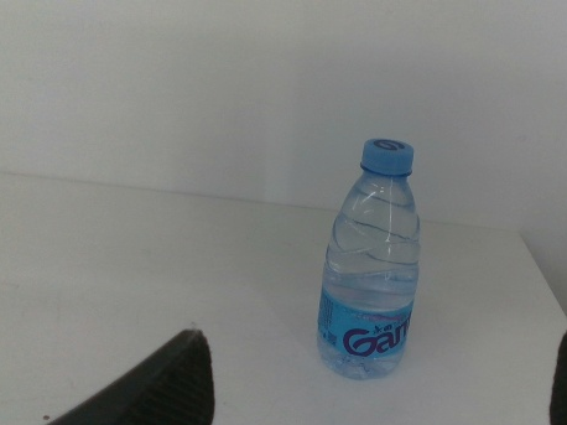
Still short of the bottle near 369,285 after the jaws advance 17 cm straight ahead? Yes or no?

yes

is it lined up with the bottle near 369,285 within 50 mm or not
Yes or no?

no

